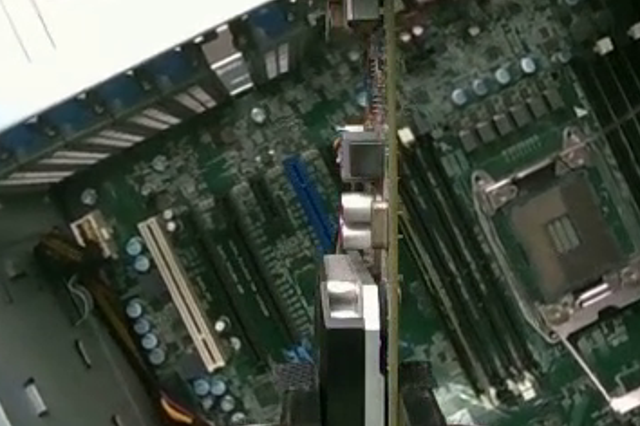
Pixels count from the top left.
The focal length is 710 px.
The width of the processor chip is forty-seven millimetres.
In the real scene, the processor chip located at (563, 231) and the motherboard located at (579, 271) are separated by twenty-three millimetres, point to point.
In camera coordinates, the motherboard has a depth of three hundred eighty-seven millimetres.
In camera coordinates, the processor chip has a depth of three hundred eighty-seven millimetres.
